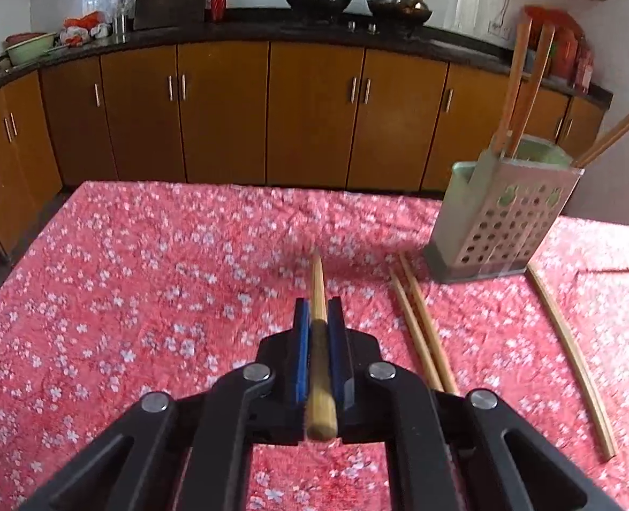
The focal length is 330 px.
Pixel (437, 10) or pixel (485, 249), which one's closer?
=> pixel (485, 249)
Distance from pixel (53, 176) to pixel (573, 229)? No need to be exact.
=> roughly 2.04 m
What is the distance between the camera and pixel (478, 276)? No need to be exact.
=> roughly 0.32 m
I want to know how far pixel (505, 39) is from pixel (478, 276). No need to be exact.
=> roughly 2.08 m
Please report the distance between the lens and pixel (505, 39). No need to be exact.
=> roughly 1.49 m
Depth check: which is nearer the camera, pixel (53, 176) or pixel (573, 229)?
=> pixel (573, 229)
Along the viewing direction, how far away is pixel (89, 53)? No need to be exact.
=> roughly 0.98 m
